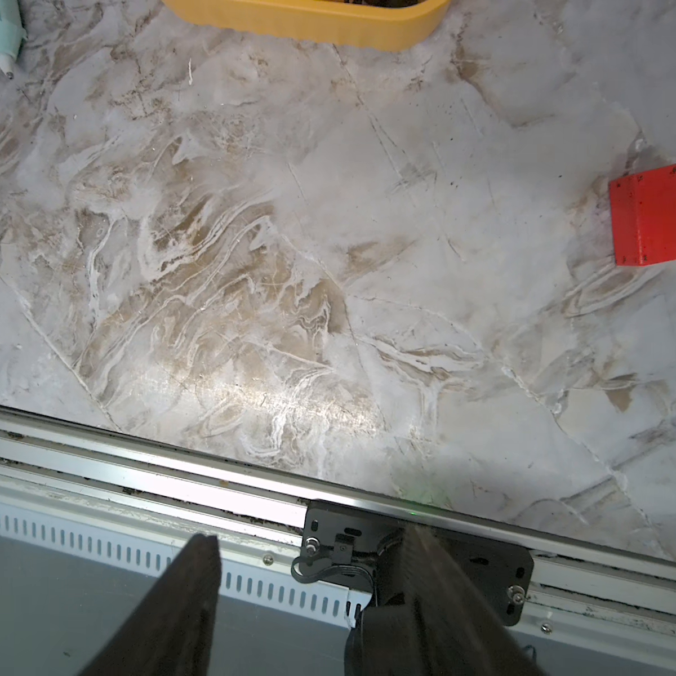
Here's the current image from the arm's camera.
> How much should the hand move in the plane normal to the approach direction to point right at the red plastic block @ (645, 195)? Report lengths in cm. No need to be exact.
The sideways and vertical offset from the gripper's axis to the red plastic block @ (645, 195) is 22 cm right and 5 cm up.
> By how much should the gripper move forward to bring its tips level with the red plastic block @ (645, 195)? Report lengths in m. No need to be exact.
Ignoring sideways offset, the red plastic block @ (645, 195) is ahead of the fingertips along the gripper's axis by 0.20 m.
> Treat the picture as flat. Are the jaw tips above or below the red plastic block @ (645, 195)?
In the picture, the jaw tips are below the red plastic block @ (645, 195).
